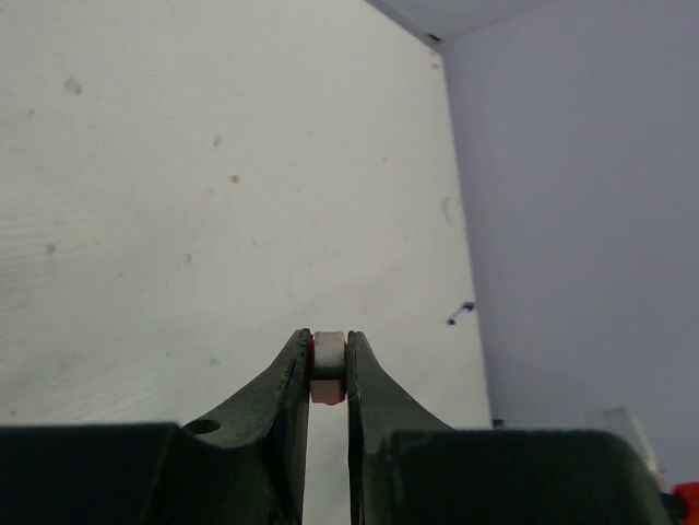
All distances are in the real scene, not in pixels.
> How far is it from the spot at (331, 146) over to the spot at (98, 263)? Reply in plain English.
A straight line from the spot at (331, 146) to the spot at (98, 263) would be 24.7 centimeters long.
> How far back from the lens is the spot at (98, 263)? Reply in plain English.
From the lens, the spot at (98, 263) is about 21.2 centimeters away.
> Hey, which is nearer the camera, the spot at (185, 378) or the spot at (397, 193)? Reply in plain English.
Out of the spot at (185, 378) and the spot at (397, 193), closest to the camera is the spot at (185, 378).
